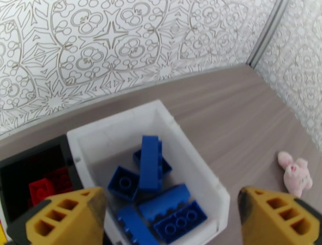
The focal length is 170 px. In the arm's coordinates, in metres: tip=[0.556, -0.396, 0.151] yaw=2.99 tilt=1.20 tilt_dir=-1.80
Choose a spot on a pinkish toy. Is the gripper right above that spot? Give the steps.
Pinkish toy: at (296, 175)
Going straight down, the gripper lands at: (152, 215)
Error right in the picture ≈ 0.258 m
Error up in the picture ≈ 0.041 m
Picture right, in the arm's axes = (cos(yaw), sin(yaw)) = (cos(2.99), sin(2.99)) = (-0.989, 0.151)
Picture up, in the arm's axes = (-sin(yaw), cos(yaw)) = (-0.151, -0.989)
Move = error right × picture right + error up × picture up = 0.258 × (-0.989, 0.151) + 0.041 × (-0.151, -0.989) = (-0.261, -0.002) m
Goal = tip + move = (0.556, -0.396) + (-0.261, -0.002) = (0.295, -0.398) m
Length of the move = √((-0.261)² + (-0.002)²) = 0.261 m
Lined up (within 0.02 m)? 0.261 ≥ 0.02, so no
